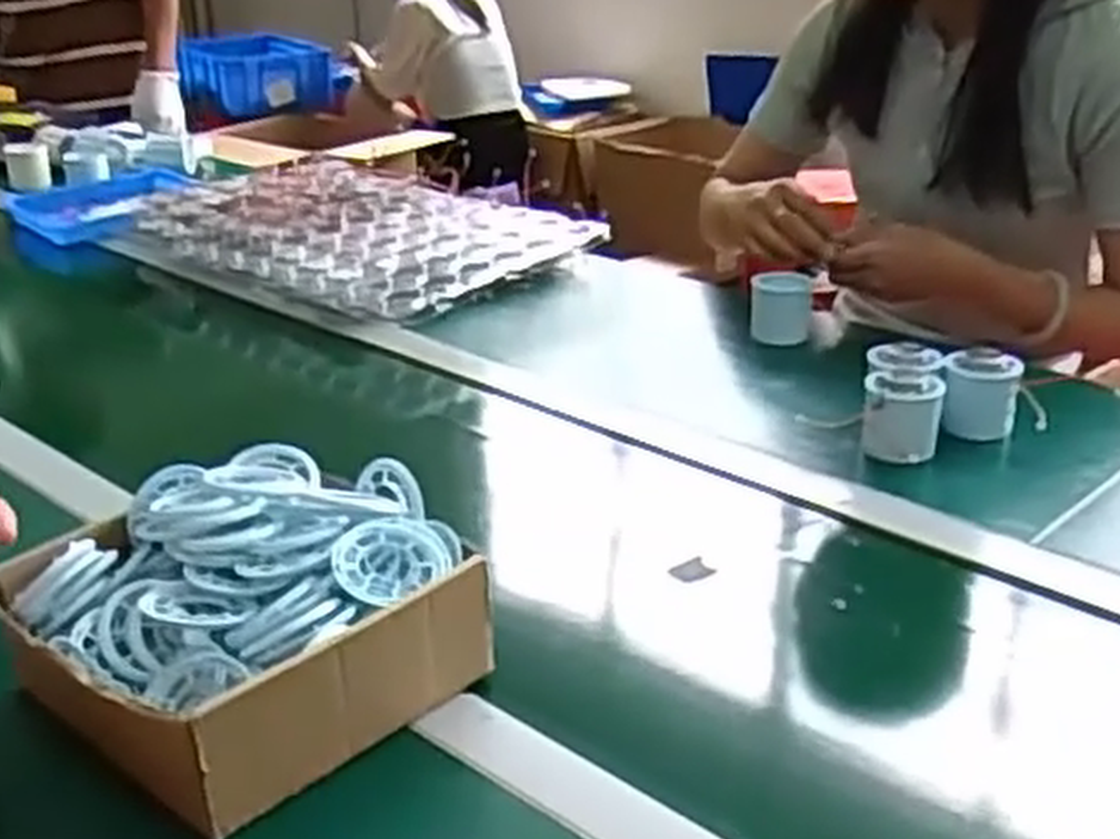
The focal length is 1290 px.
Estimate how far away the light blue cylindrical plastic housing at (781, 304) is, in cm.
119.7
